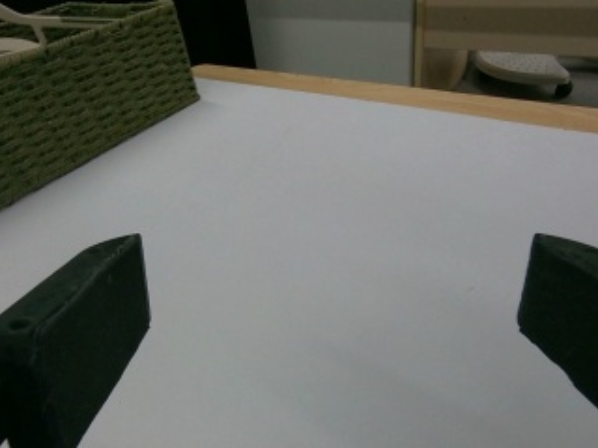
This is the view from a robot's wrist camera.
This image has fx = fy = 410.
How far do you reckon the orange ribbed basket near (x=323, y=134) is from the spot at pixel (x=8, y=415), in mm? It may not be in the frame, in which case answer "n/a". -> n/a
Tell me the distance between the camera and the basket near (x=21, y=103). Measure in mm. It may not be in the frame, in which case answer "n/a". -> 383
